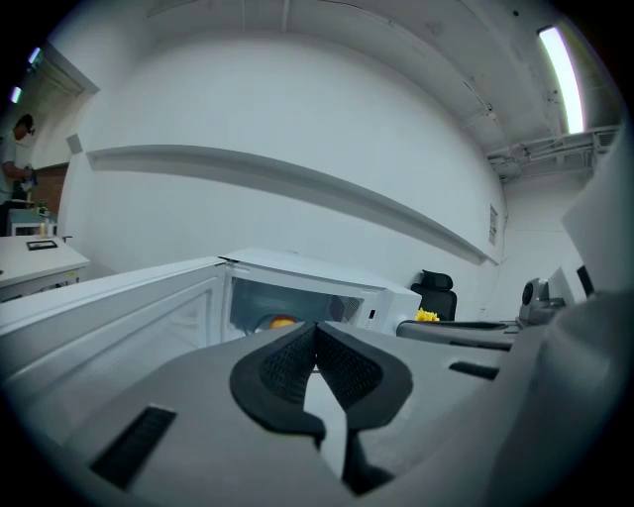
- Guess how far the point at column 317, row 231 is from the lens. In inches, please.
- about 39.3 inches
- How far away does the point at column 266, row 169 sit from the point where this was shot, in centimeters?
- about 87.9 centimeters
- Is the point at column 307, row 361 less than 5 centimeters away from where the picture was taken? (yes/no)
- no
